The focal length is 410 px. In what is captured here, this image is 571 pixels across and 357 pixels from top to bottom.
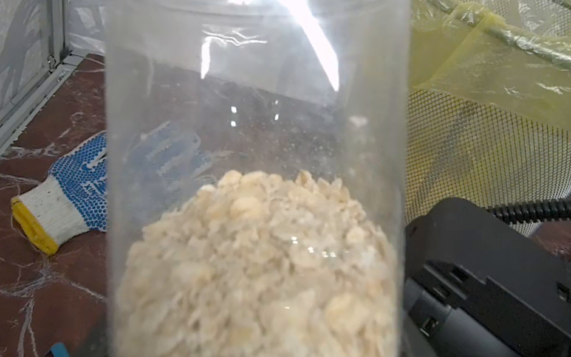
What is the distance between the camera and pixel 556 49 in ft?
0.886

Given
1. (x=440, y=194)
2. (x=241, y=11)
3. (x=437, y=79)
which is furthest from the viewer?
(x=440, y=194)

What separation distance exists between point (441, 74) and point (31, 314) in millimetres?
374

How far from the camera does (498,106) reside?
0.997 ft

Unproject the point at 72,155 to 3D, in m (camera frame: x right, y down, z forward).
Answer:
(-0.247, -0.026, 0.464)

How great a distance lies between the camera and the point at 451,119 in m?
0.347

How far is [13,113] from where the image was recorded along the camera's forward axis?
51.0cm

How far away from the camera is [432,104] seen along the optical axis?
1.153 feet

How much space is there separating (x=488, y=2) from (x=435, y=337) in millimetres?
450

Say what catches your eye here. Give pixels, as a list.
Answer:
- lidless jar (257, 27)

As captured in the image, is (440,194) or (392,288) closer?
(392,288)

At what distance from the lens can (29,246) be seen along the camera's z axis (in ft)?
1.262

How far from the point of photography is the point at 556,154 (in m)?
0.341

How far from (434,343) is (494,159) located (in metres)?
0.236

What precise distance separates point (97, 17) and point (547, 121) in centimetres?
63.3

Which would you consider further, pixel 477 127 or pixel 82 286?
pixel 82 286

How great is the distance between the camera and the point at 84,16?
62.7 centimetres

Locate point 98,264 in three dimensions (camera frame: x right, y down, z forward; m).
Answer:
(-0.177, 0.073, 0.393)
